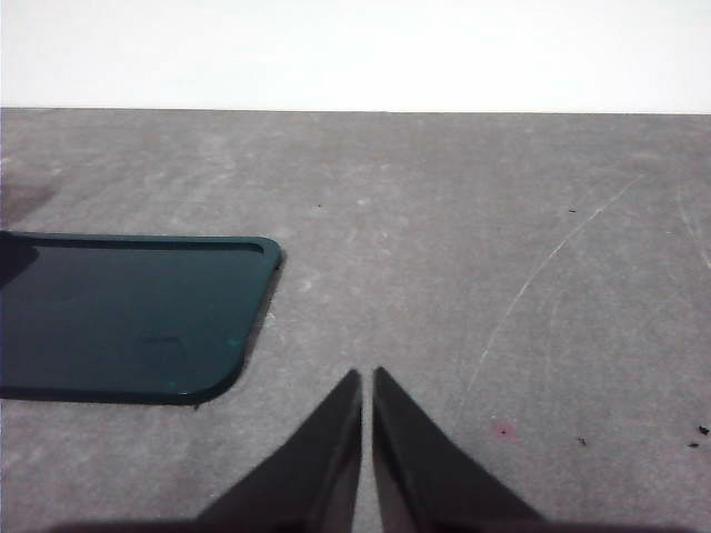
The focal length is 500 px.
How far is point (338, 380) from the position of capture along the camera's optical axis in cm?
27.8

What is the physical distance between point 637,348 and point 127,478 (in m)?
0.28

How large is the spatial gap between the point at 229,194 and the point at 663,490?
402mm

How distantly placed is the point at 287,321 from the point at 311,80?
448 millimetres

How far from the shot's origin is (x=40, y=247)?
1.295 feet

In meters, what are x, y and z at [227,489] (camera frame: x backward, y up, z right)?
(-0.225, -0.100, -0.061)

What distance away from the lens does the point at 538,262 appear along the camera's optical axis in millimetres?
373

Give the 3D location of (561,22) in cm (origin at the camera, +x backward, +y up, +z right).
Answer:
(-60.9, 29.3, 23.9)

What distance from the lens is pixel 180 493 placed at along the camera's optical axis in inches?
8.79

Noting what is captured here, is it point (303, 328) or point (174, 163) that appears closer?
point (303, 328)

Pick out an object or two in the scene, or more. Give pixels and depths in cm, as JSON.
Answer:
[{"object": "plate", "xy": [123, 321], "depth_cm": 31.8}]

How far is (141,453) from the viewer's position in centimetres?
24.1

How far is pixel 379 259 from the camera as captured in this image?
1.251 feet

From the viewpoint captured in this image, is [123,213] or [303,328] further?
[123,213]

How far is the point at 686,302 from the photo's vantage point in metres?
0.33

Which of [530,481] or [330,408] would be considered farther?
[530,481]

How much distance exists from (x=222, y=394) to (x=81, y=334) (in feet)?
0.35

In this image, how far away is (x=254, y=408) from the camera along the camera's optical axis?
0.862 feet
